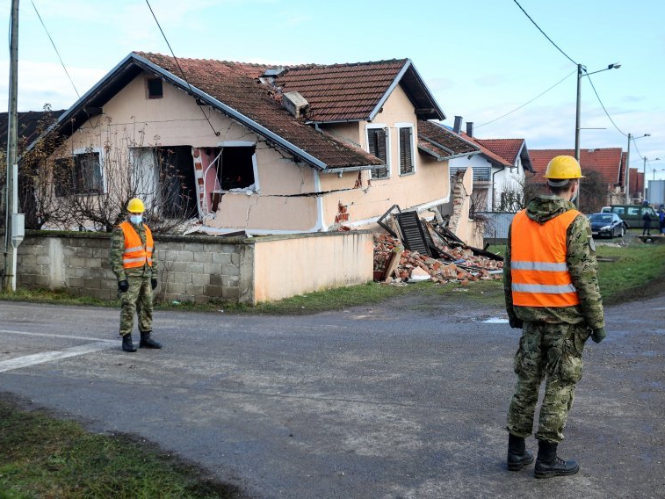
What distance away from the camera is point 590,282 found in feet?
16.6

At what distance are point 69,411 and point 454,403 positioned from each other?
131 inches

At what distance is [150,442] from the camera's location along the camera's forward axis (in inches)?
239

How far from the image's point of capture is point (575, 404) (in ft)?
22.1

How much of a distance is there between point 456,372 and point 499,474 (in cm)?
294

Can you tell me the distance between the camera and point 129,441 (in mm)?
6090

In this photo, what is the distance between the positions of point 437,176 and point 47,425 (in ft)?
73.2

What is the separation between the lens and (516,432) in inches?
205

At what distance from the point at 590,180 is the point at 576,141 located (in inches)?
1246

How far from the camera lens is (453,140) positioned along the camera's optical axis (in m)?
29.4

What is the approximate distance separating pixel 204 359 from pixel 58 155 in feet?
43.0

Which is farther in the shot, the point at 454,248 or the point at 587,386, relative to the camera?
the point at 454,248

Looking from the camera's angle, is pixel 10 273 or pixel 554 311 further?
pixel 10 273

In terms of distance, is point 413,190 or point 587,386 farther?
point 413,190

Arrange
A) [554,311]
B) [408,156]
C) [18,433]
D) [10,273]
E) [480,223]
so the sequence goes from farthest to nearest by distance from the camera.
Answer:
[480,223]
[408,156]
[10,273]
[18,433]
[554,311]

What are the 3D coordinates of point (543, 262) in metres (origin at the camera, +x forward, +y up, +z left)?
(5.17, -0.08, -1.35)

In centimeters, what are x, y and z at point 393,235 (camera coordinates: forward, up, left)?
(2266, 38, -171)

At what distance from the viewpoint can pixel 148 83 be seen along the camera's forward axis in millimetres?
21585

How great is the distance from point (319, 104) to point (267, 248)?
8.51m

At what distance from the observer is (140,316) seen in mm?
9770

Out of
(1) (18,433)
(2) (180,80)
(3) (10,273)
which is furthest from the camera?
(2) (180,80)

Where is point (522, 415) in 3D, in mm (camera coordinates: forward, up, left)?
(5217, -1072, -1228)

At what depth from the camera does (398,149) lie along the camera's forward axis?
24604 millimetres
